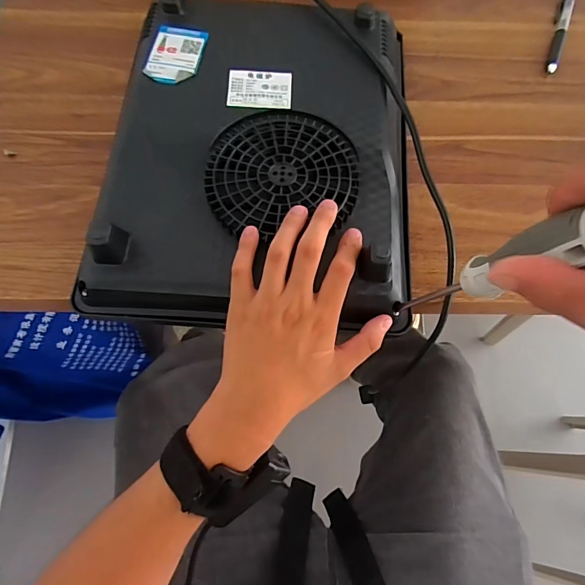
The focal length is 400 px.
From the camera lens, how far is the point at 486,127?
0.418 metres

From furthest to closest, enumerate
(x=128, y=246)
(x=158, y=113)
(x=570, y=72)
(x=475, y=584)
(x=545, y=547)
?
(x=545, y=547)
(x=570, y=72)
(x=475, y=584)
(x=158, y=113)
(x=128, y=246)

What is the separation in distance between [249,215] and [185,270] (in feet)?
0.218

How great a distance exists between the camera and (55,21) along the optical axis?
46.2 cm

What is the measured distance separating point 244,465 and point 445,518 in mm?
290

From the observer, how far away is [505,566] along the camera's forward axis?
41.7 centimetres

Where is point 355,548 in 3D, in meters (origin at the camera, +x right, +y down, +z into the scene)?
(0.068, 0.276, 0.415)

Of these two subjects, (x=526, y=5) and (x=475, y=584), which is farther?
(x=526, y=5)

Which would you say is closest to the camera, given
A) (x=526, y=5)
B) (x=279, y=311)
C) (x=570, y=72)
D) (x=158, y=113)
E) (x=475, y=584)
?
(x=279, y=311)

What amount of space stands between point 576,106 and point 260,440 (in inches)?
18.45

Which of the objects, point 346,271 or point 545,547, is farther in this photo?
point 545,547

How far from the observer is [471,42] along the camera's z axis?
46.3cm

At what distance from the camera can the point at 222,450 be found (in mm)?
262

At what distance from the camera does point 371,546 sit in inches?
16.52

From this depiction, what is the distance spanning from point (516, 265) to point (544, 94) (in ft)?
1.288

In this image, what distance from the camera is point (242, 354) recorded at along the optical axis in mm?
281

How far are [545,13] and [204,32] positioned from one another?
40.3 centimetres

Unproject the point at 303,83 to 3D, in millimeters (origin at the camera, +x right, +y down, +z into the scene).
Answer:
(10, -187, 364)

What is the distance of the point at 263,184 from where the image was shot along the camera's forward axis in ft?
1.057

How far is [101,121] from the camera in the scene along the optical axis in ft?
1.370

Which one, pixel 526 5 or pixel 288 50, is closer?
pixel 288 50

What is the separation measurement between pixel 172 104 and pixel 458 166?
0.898ft

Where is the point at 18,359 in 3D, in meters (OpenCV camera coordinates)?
(-0.541, 0.134, 0.801)
